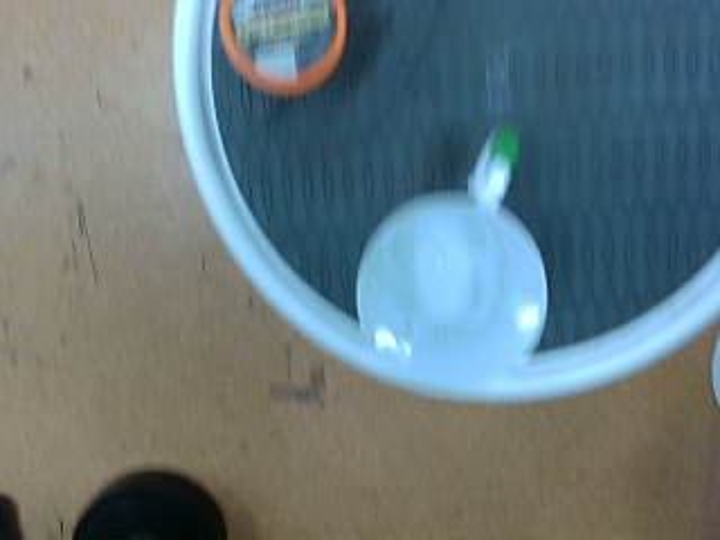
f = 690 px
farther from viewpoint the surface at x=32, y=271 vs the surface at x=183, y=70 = The surface at x=32, y=271.
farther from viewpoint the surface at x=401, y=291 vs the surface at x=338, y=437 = The surface at x=338, y=437.
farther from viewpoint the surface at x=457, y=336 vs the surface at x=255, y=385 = The surface at x=255, y=385.
